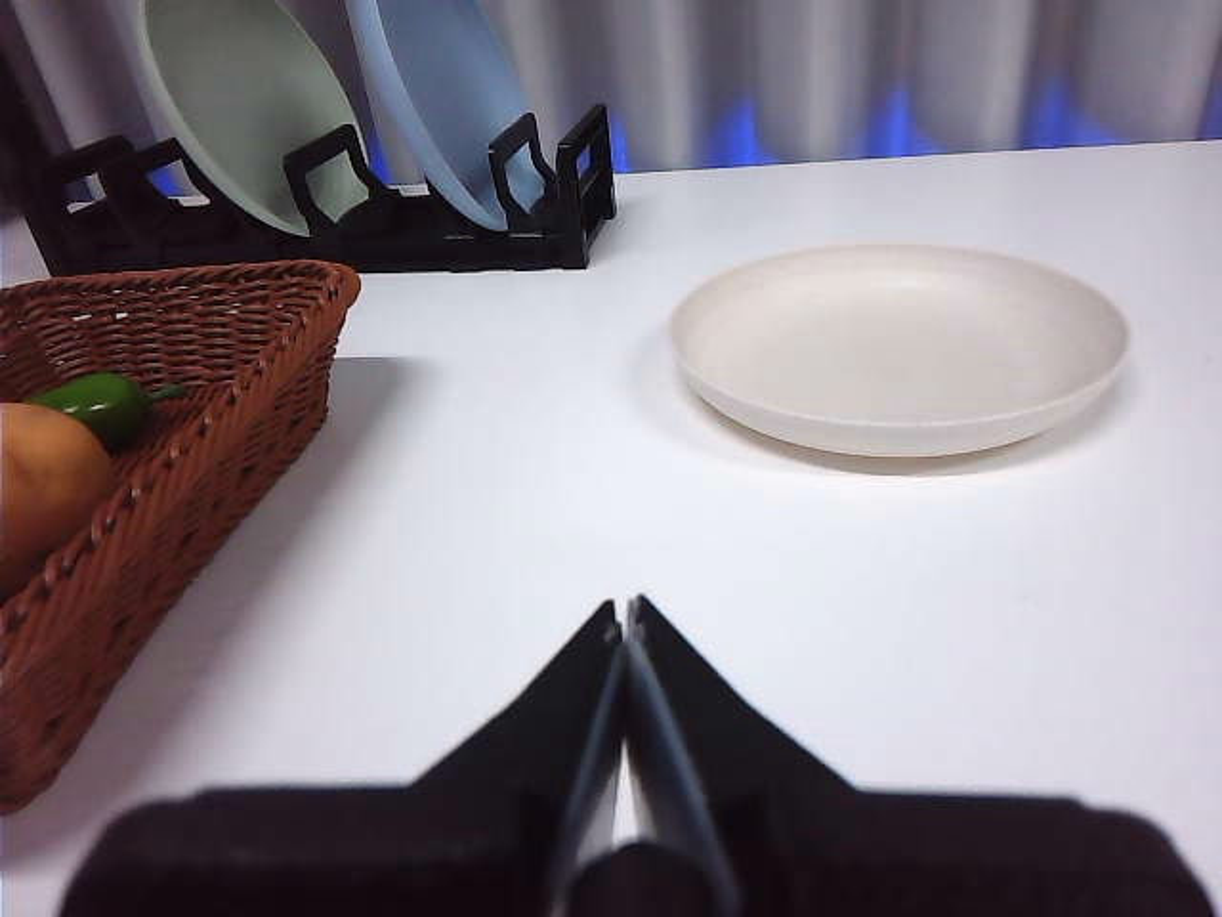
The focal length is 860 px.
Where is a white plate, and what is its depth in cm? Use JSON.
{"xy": [898, 348], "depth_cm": 42.2}
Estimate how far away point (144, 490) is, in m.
0.258
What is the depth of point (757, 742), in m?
0.087
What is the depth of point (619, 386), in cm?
43.0
